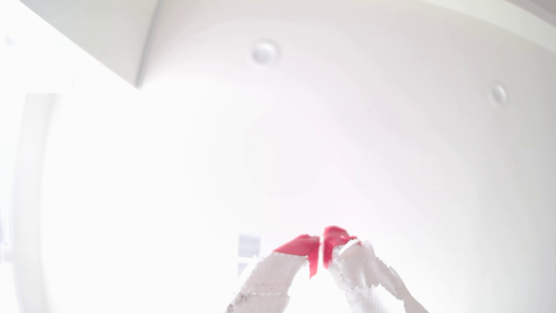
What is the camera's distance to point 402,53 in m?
0.595

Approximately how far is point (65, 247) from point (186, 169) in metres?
0.333

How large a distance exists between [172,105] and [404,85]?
40.5 centimetres

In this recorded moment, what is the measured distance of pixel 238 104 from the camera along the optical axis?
22.90 inches

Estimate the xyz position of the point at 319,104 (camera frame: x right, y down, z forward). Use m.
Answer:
(0.045, -0.098, 0.586)

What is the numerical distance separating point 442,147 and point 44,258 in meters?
0.851

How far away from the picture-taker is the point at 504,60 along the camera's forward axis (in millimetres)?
607

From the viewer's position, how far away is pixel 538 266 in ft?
1.965

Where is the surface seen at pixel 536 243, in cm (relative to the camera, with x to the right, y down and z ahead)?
(55.2, 18.2, 59.9)

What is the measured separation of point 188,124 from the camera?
1.899 ft

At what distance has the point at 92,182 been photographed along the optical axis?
573 millimetres

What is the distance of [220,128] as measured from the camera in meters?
0.580

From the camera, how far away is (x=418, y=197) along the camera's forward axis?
58.8cm

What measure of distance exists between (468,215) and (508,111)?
23.7 centimetres

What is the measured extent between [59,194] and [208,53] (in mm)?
411

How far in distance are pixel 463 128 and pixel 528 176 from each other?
0.684 feet

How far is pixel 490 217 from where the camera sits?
1.946ft

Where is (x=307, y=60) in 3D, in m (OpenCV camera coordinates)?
(0.027, -0.175, 0.587)
